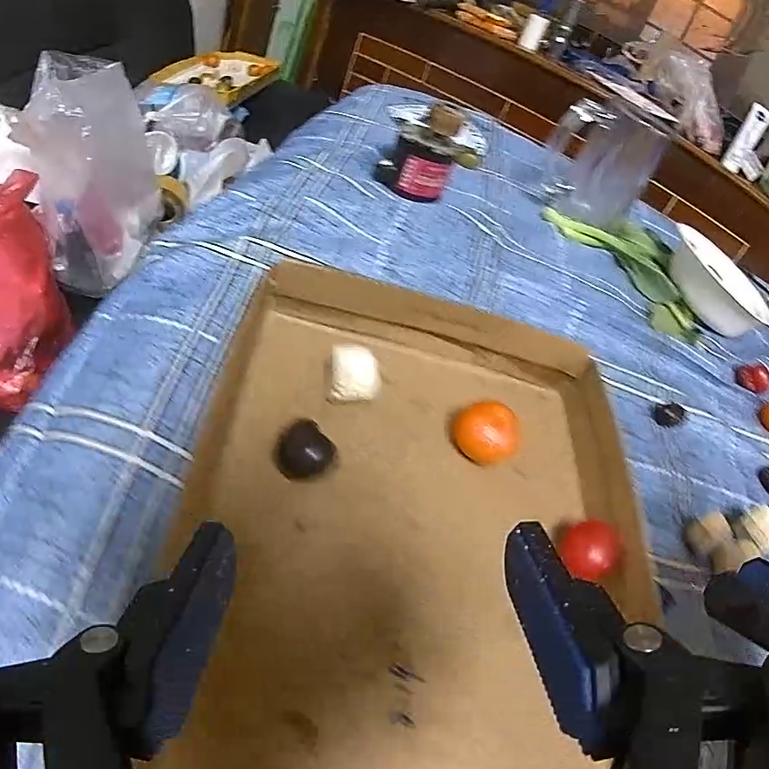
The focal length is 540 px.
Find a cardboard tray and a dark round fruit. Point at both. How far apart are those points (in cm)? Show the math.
Cardboard tray: pixel (371, 765), depth ≈ 16.5 cm
Dark round fruit: pixel (303, 451), depth ≈ 22.7 cm
Gap in the image plane ≈ 11.8 cm
Depth gap = 22.7 − 16.5 = 6.2 cm
Straight-line distance = √(gap in the image plane² + depth gap²) = √(11.8² + 6.2²) = 13.3 cm
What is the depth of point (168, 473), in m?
0.216
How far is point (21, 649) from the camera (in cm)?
14.4
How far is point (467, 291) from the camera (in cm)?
36.4
